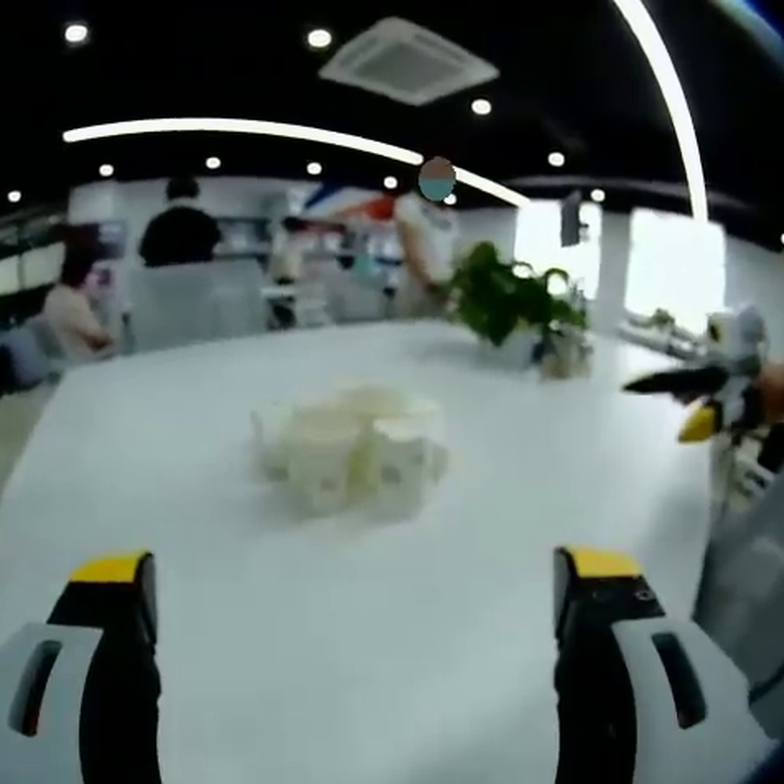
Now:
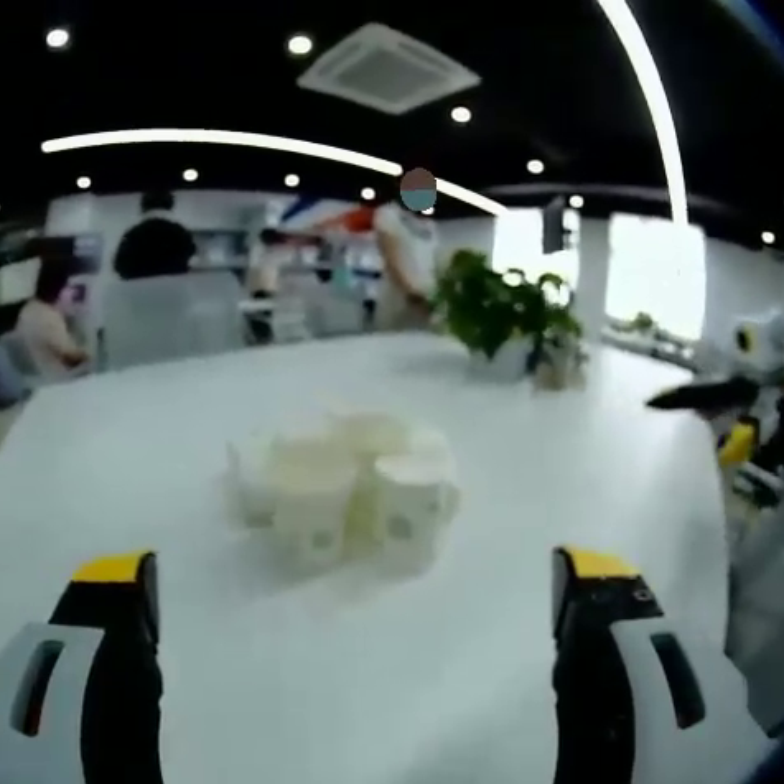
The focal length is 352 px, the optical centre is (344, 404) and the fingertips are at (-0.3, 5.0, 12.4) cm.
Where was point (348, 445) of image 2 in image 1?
[356, 415]
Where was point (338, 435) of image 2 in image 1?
[350, 409]
